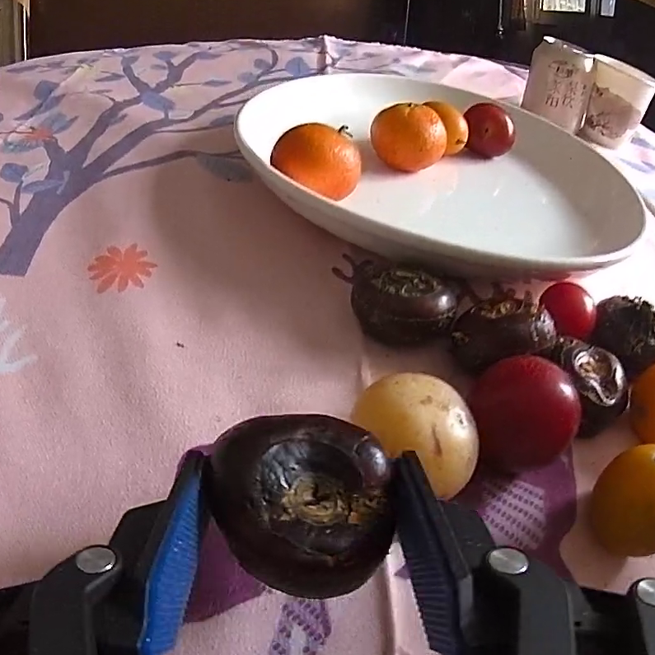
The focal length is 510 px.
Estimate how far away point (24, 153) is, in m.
0.31
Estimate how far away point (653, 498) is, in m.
0.12
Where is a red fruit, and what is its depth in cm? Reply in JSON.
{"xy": [523, 402], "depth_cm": 14.7}
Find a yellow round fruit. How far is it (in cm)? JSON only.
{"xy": [418, 414], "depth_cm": 14.0}
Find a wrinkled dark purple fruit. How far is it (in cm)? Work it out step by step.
Location: (299, 488)
Edges: (212, 512), (388, 501)
Size in pixels = sqrt((388 - 212)**2 + (512 - 501)**2) = 176 px
Real size ~ 3.9 cm
Distance = focal length * real size / size in pixels = 510 * 3.9 / 176 = 11.3 cm
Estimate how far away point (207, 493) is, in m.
0.11
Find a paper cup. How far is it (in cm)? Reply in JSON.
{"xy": [619, 100], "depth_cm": 37.4}
